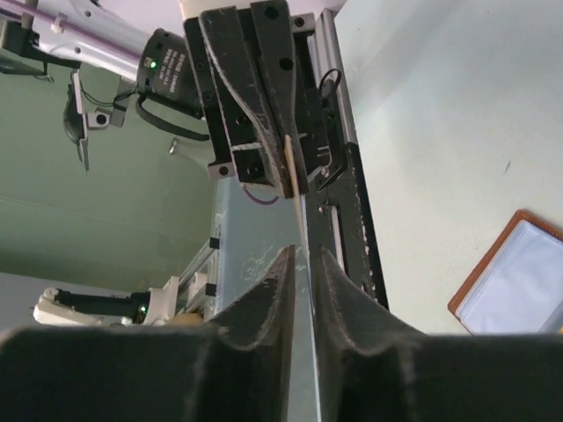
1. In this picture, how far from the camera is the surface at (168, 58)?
12 inches
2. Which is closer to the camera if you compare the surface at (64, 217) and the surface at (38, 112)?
the surface at (38, 112)
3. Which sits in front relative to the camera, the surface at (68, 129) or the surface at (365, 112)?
the surface at (365, 112)
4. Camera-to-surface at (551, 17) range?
12 inches
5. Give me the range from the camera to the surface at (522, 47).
13 inches
